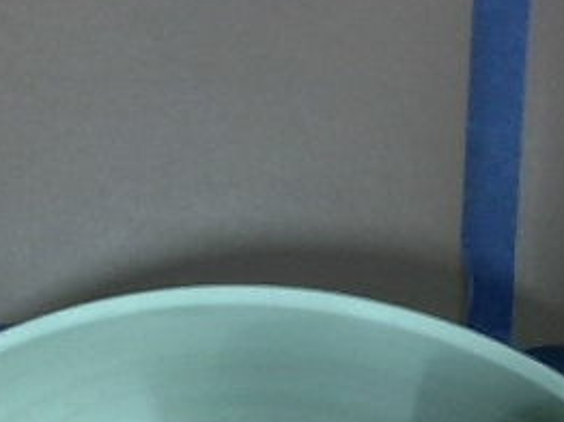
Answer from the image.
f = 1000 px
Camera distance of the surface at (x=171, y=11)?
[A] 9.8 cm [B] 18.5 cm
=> B
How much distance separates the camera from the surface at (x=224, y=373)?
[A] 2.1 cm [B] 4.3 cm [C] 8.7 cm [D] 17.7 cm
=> D
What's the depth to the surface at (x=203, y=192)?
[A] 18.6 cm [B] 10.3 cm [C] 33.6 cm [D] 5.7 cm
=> A
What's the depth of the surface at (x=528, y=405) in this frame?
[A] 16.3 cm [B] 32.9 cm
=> A
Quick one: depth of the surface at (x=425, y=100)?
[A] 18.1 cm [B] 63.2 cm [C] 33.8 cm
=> A
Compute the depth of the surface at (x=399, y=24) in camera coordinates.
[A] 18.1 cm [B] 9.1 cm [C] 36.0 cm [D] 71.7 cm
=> A
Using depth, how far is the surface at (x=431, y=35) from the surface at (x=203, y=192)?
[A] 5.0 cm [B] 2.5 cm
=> A
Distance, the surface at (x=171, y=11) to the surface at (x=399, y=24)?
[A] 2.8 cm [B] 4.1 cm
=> B
